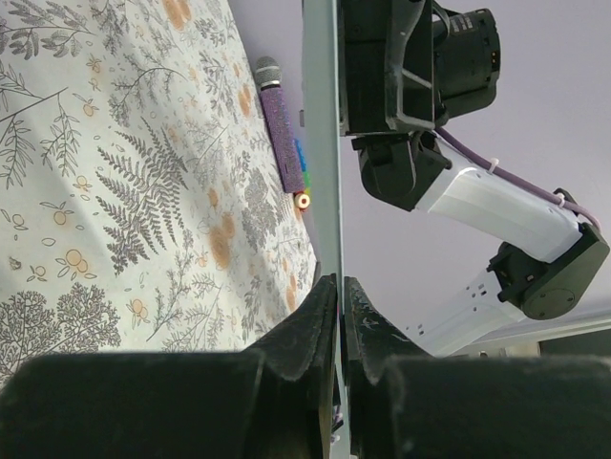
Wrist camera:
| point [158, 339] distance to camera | 12.2 inches. |
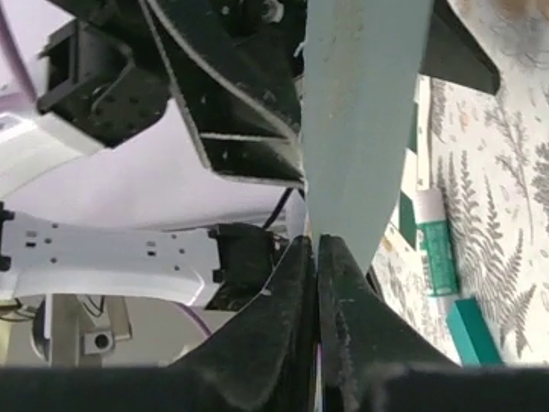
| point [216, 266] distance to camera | 25.5 inches. |
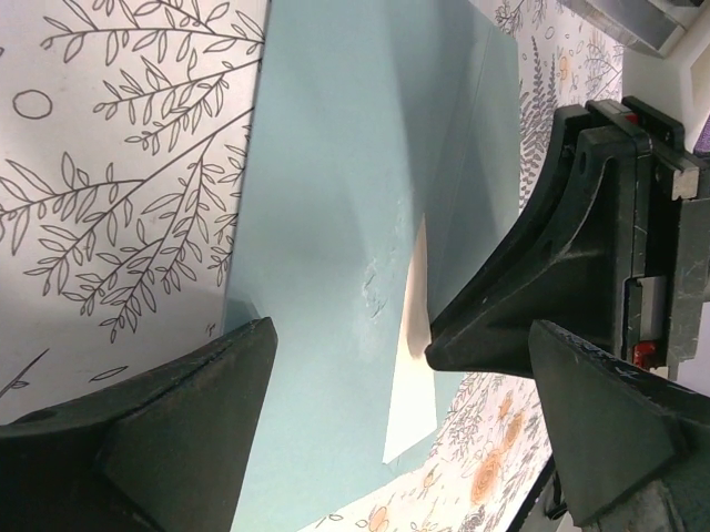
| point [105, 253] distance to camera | 4.7 inches. |
